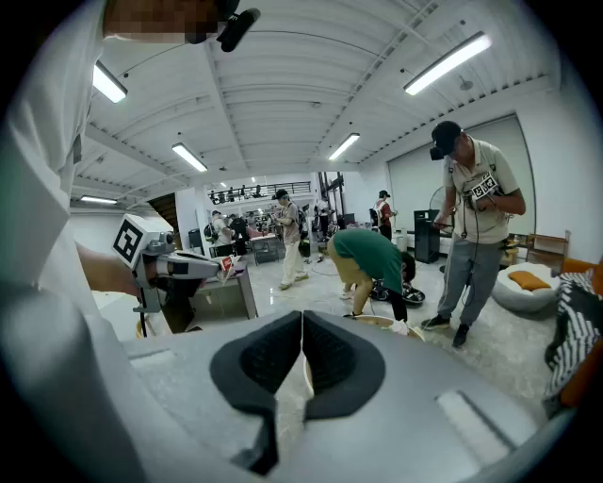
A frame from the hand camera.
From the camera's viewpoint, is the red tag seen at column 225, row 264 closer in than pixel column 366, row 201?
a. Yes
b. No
a
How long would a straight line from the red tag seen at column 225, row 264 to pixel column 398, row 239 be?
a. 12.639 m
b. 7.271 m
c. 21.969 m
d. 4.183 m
d
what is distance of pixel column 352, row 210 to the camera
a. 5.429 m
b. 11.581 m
a
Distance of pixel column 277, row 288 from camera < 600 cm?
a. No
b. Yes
b
